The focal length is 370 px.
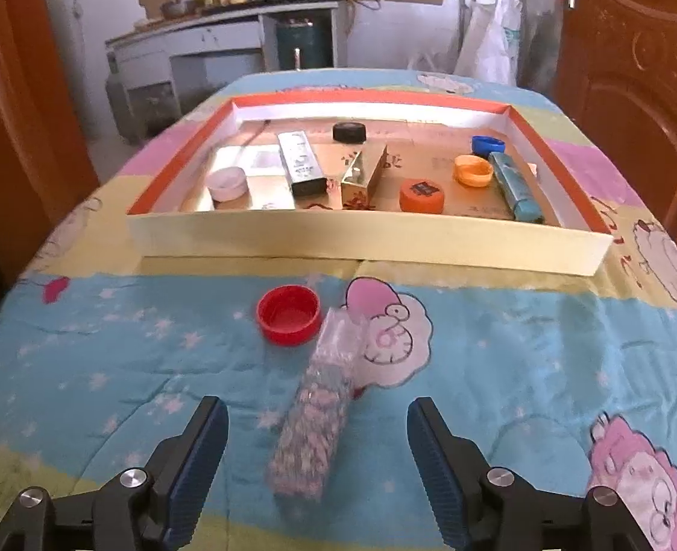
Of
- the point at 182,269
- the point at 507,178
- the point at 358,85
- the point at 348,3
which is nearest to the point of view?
the point at 182,269

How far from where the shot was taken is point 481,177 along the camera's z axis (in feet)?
0.826

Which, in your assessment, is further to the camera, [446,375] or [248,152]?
[248,152]

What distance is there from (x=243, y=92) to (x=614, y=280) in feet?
1.693

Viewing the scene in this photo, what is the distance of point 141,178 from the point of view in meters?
0.299

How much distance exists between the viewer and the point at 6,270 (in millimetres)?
209

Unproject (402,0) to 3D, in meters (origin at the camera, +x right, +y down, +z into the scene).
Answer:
(0.357, -1.478, 1.578)

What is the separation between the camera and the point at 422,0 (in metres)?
1.563

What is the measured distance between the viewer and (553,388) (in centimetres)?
14.6

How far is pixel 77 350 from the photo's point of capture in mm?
166

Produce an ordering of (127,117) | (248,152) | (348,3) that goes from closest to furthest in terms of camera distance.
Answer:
(248,152), (348,3), (127,117)

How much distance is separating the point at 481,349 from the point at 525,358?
2.3 centimetres

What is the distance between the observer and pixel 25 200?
0.729 feet

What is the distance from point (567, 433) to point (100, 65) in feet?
9.625

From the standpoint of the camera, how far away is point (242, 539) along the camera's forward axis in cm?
10.7

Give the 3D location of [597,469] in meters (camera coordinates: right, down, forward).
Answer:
(0.113, 0.080, 0.115)

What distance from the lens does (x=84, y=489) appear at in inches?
4.46

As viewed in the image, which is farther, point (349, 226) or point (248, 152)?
point (248, 152)

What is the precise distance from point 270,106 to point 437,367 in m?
0.323

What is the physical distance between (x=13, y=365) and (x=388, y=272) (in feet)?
0.764

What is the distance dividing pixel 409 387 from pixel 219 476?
0.286ft

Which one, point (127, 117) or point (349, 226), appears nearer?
point (349, 226)

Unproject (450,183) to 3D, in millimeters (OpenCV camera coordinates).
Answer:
(83, -69, 263)
